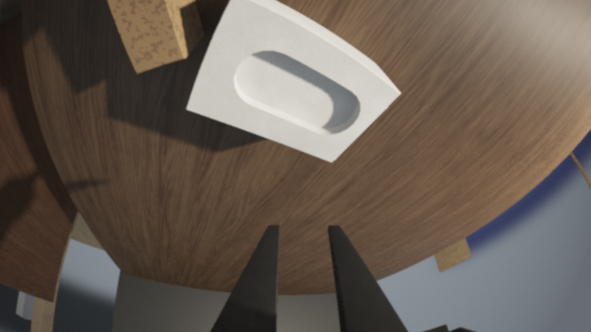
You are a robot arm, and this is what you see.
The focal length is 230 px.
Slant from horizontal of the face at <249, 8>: 0 degrees
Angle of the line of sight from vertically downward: 50 degrees
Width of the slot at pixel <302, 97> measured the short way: 34 mm
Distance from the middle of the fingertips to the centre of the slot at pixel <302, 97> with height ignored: 48 mm
